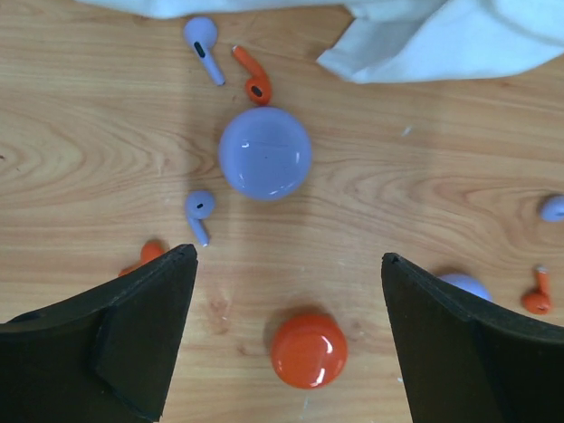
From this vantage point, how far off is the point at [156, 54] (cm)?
18 cm
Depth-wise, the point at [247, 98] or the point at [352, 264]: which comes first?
The point at [247, 98]
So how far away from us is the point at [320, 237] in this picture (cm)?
22 cm
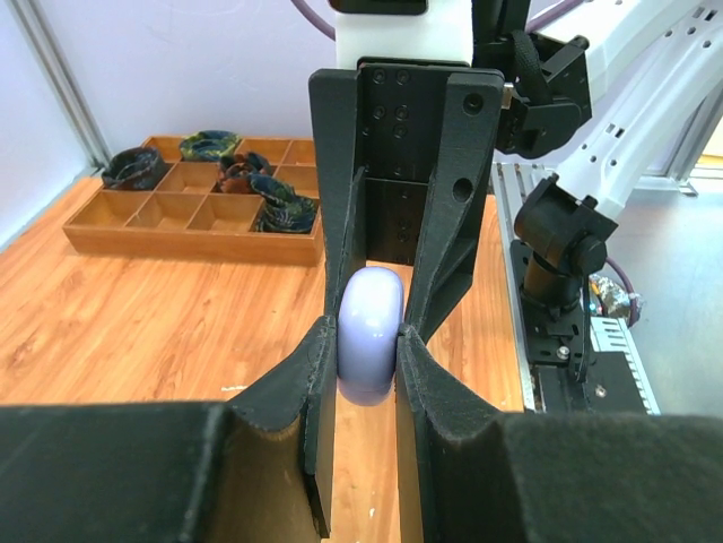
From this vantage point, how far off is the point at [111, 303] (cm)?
55 cm
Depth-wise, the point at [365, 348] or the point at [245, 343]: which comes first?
The point at [365, 348]
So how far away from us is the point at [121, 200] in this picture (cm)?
65 cm
